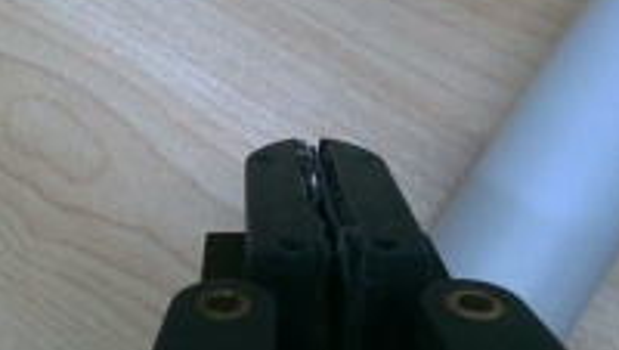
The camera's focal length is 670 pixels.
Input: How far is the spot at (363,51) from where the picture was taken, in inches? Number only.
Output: 5.2
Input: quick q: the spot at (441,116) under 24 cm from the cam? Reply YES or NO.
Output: YES
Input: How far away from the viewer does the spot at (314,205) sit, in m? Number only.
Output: 0.090
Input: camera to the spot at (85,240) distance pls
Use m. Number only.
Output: 0.125
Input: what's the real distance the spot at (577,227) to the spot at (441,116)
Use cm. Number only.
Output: 3.0
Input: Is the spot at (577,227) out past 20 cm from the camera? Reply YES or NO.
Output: NO
